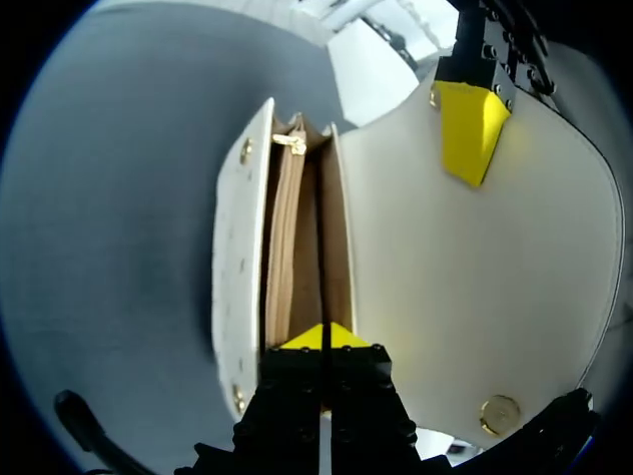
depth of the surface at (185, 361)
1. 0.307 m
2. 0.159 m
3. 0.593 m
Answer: 2
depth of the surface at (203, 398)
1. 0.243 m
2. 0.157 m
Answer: 2
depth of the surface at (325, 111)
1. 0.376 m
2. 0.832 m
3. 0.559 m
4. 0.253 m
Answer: 1
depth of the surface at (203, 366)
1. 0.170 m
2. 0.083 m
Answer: 1
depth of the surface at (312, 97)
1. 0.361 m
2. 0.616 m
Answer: 1
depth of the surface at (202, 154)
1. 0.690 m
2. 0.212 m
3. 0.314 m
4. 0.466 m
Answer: 2
